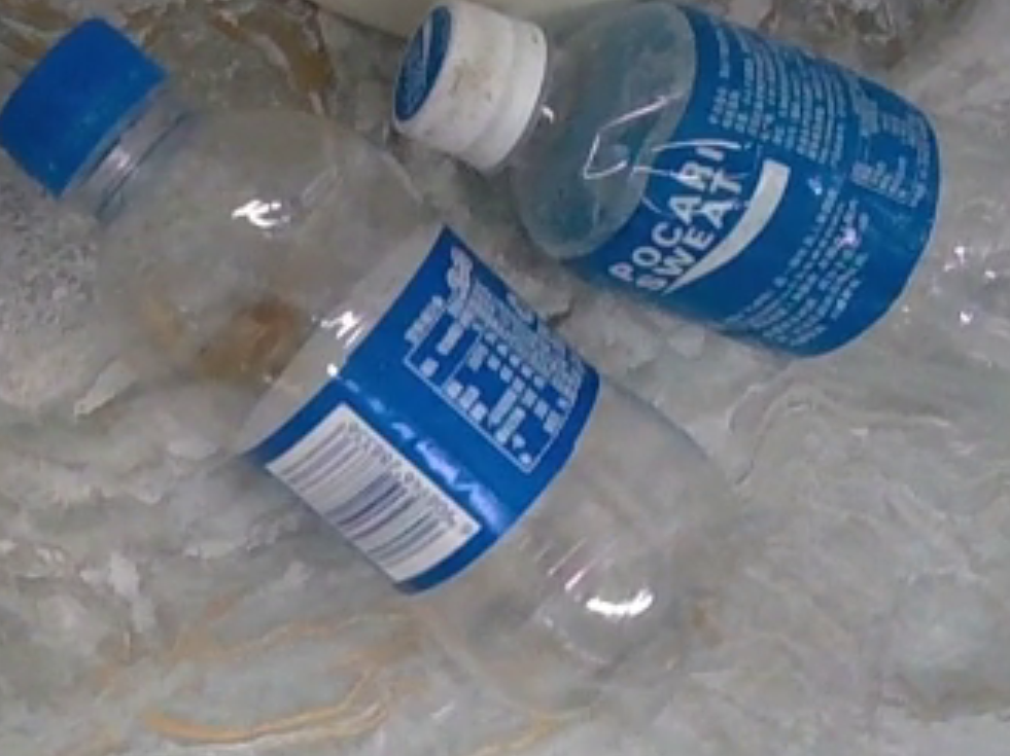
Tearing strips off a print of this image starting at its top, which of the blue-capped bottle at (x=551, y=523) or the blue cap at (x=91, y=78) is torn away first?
the blue cap

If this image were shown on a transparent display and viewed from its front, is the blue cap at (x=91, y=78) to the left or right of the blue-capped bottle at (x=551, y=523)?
left

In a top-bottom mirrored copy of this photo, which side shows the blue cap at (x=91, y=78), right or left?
left

